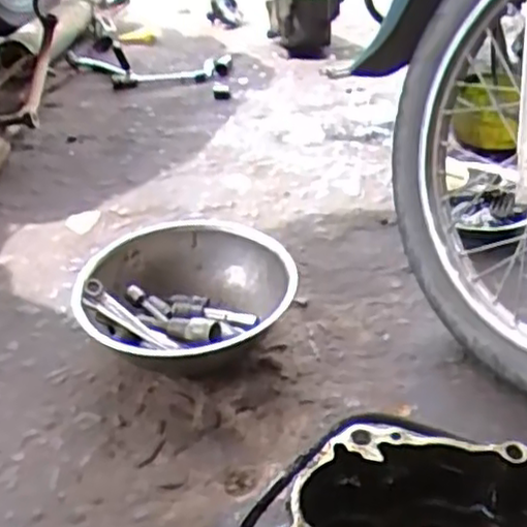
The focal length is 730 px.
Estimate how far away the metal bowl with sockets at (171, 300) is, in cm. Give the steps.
Edges: (72, 289), (297, 289)
Physical size ≈ 29.1 cm
Size in pixels = 297 − 72 = 225 px
Distance = focal length × physical size ÷ size in pixels = 730 × 29.1 ÷ 225 = 94.4 cm
